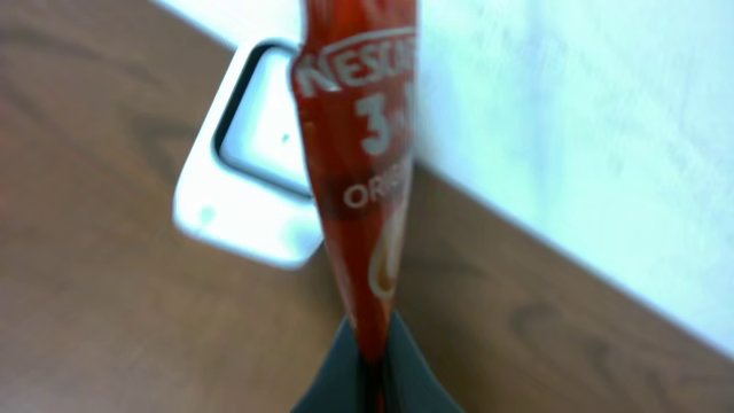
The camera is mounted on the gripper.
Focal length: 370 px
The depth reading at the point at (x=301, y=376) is 25cm.
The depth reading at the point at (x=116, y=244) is 23cm.
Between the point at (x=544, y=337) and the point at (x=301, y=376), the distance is 23cm.
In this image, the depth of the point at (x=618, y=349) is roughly 38cm.
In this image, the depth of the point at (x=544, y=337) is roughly 34cm.
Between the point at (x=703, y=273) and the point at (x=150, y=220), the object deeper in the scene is the point at (x=703, y=273).
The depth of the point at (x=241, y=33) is 28cm.
